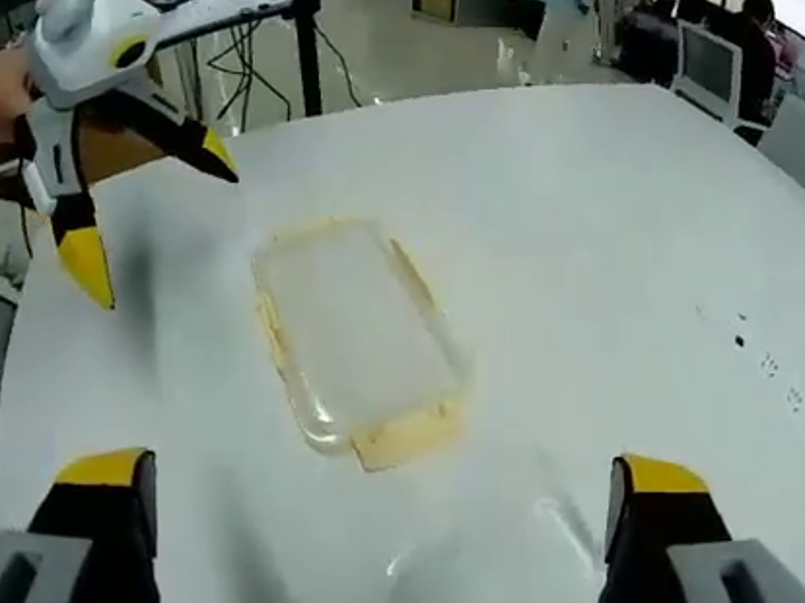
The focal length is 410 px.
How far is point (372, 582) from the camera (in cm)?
15.6
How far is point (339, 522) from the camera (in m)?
0.18
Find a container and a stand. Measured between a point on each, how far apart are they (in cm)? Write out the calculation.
Container: at (354, 337), depth: about 26.6 cm
Stand: at (306, 26), depth: about 67.7 cm
Offset across the image: about 51.0 cm
Depth offset = 67.7 - 26.6 = 41.1 cm
Straight-line distance = sqrt(offset across the image^2 + depth offset^2) = sqrt(51.0^2 + 41.1^2) = 65.5 cm
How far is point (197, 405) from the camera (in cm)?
22.6
